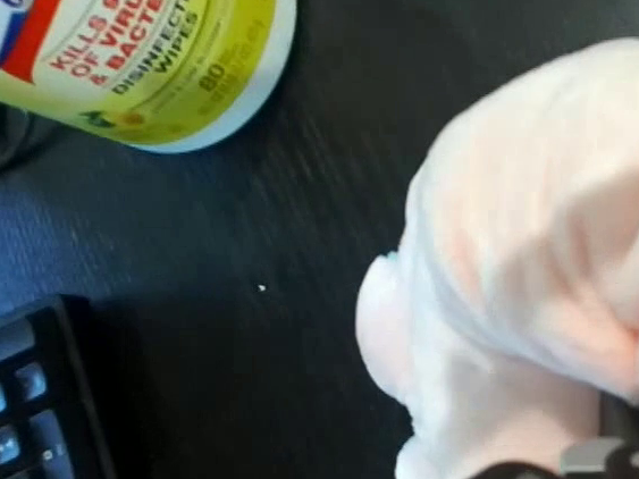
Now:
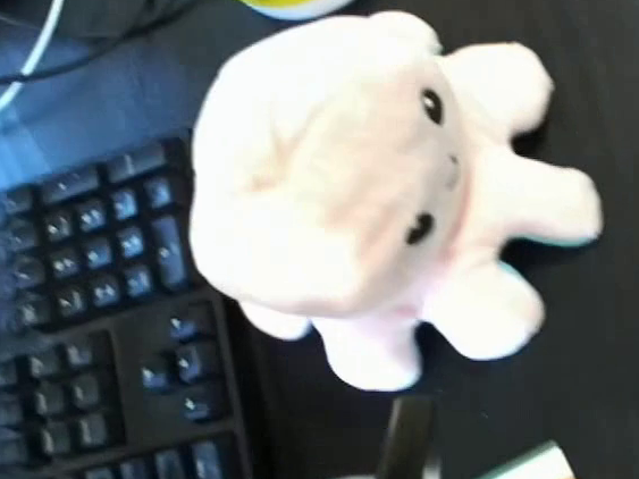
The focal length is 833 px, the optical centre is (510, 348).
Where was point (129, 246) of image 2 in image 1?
[3, 451]
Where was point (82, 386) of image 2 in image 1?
out of view
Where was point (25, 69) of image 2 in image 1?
out of view
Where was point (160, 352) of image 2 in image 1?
out of view
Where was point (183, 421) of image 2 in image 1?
out of view
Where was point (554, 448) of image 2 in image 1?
out of view
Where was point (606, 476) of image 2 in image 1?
out of view
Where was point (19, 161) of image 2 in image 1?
out of view
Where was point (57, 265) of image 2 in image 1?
out of view
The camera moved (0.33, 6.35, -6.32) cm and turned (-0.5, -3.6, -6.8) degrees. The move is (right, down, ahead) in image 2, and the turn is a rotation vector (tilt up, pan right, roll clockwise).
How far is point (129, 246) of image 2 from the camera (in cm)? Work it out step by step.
In image 1: (3, 451)
Lens distortion: small
With the camera's turn undone = (3, 451) rotated by (0.5, 3.6, 6.8) degrees = (65, 385)
Shift in y = 385 - 246 = 139 px
Pixels from centre = 385 - 348 = 37 px
Depth = (focal length × move down - pixels from centre × move ahead) / shift = (833 × 6.35 - 37 × (-6.32)) / 139 = (5289.55 - (-233.84)) / 139 = 5523.39 / 139 = 39.7 cm
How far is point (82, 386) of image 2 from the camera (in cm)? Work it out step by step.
In image 1: out of view, so can't triangulate
Depth ≈ 39.6 cm
